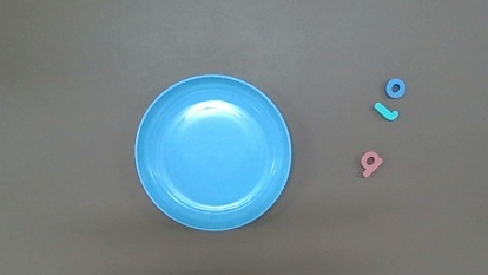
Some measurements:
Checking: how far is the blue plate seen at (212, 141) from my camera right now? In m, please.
0.595 meters

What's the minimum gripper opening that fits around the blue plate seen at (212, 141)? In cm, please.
19.6 centimeters

